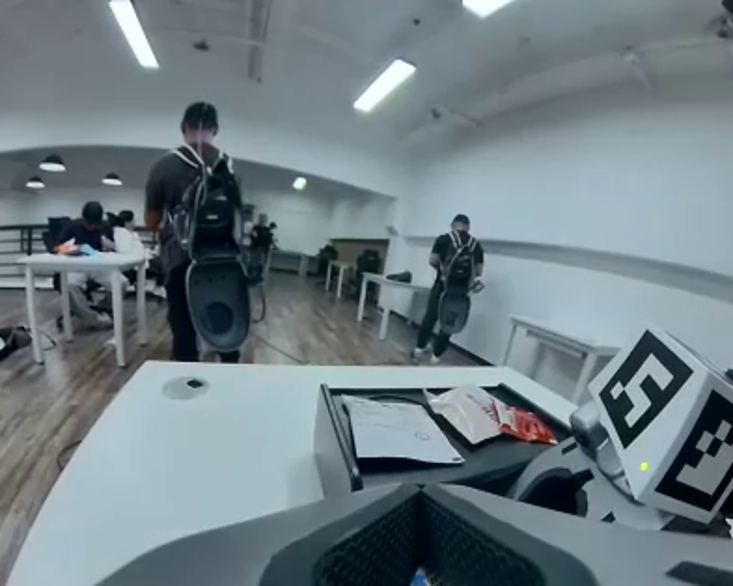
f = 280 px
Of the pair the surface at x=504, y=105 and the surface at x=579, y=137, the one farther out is the surface at x=504, y=105.
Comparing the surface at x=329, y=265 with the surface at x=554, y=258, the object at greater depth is the surface at x=329, y=265.
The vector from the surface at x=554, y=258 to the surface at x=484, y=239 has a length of 0.96 m.
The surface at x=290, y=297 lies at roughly 4.95 m from the camera.
